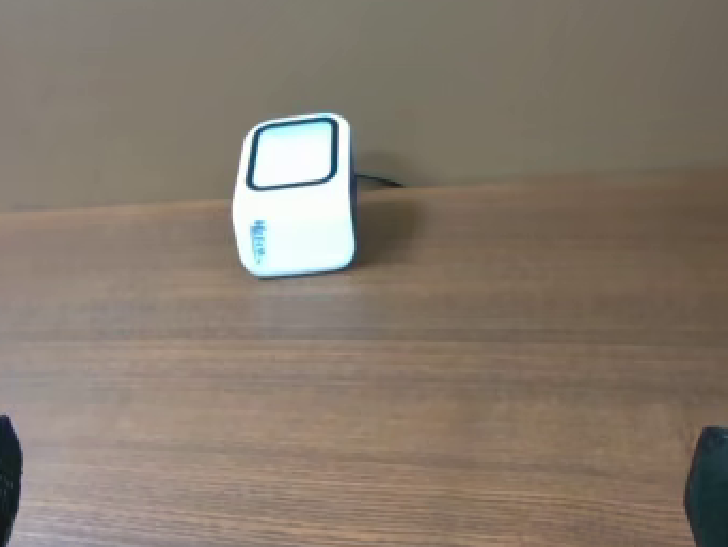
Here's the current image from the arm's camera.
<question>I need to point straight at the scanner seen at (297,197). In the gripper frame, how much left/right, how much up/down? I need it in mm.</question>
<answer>44 left; 135 down</answer>
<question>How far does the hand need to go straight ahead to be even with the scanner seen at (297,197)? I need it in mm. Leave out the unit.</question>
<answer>393</answer>
